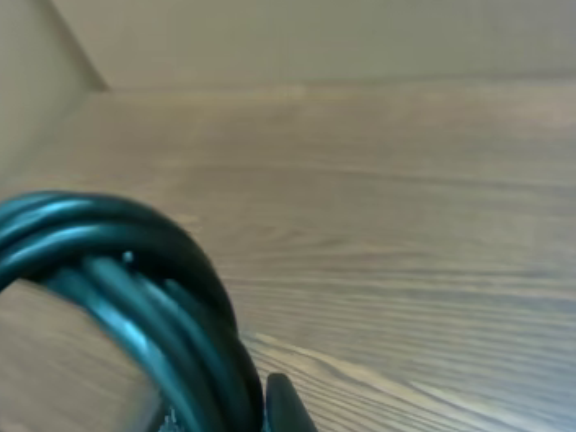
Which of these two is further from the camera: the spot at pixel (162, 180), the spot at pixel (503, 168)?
Looks like the spot at pixel (162, 180).

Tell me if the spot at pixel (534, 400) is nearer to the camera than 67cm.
Yes

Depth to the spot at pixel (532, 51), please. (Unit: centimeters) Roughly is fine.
Roughly 57cm.

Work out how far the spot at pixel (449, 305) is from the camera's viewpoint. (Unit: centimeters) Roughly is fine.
Its depth is about 44cm.

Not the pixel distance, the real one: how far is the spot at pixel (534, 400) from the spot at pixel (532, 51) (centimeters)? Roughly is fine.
approx 37cm

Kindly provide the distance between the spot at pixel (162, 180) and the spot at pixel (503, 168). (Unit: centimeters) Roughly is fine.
approx 42cm

